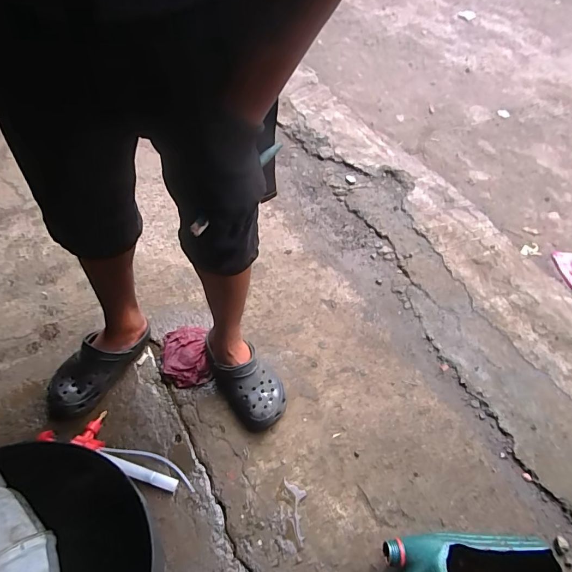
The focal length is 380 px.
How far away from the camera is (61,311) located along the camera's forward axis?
0.95 meters

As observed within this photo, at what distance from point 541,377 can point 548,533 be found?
1.196ft

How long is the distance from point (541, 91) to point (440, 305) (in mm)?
1604

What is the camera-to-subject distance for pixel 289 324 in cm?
99.3

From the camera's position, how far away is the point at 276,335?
967mm

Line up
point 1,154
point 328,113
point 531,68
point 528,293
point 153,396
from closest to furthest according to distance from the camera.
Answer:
point 153,396 < point 528,293 < point 1,154 < point 328,113 < point 531,68

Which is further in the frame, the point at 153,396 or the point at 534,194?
the point at 534,194

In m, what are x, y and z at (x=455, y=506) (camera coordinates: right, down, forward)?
(0.341, 0.449, 0.734)

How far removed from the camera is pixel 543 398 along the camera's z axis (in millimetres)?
909

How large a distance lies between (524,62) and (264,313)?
215.1cm

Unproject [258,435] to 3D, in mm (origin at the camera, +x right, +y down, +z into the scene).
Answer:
(-57, 326, 791)

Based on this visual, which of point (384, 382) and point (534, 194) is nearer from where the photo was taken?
point (384, 382)

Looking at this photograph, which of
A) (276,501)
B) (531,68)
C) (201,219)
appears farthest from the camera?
(531,68)

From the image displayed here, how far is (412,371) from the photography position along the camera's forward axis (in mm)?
952

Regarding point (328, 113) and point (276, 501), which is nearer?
point (276, 501)

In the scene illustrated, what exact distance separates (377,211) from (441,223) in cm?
21.5

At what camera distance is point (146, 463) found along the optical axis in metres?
0.73

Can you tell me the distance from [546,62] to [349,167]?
1576 mm

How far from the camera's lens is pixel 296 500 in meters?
0.71

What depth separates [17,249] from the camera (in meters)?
1.08

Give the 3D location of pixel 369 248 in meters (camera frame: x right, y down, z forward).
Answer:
(0.273, -0.111, 1.245)

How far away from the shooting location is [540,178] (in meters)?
1.52

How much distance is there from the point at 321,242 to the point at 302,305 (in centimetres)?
28.2
